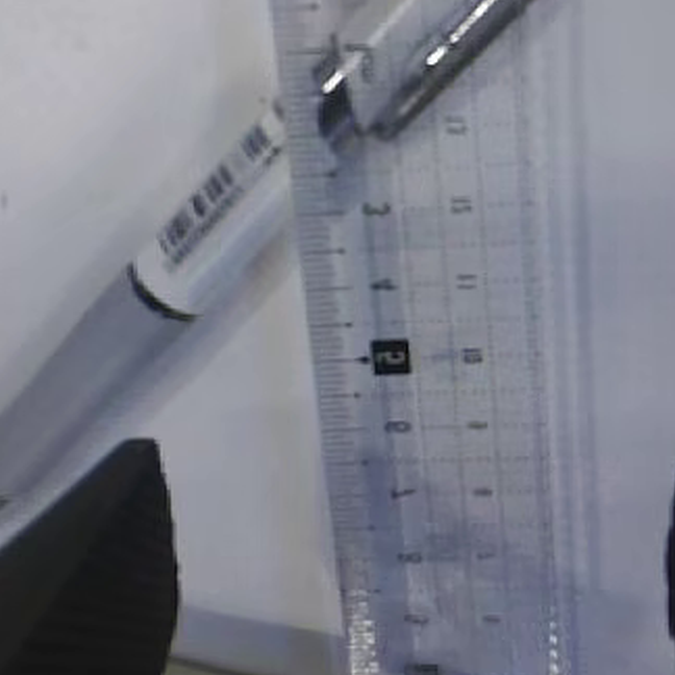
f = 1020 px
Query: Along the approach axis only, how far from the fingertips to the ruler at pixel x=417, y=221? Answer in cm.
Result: 2.2 cm
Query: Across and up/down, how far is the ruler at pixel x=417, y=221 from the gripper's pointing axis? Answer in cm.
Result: 0.1 cm right; 2.2 cm up
